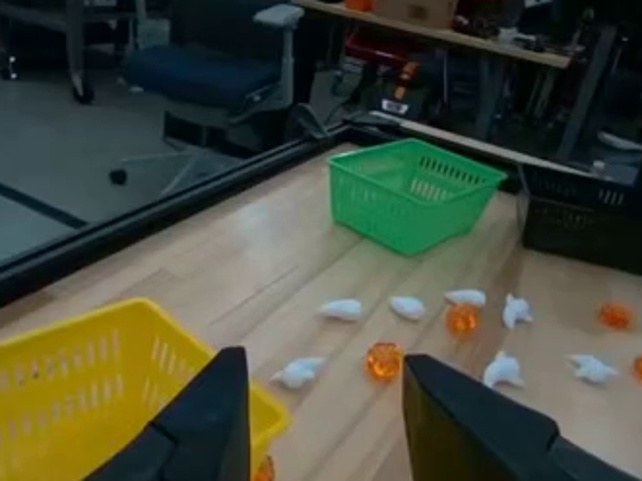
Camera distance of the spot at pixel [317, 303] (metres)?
0.451 m
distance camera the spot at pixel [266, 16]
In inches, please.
83.3 in
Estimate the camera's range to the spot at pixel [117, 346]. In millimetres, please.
310 mm
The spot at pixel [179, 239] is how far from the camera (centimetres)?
50.1 cm
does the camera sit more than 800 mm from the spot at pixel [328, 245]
no
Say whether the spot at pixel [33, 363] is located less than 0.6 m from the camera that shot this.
yes
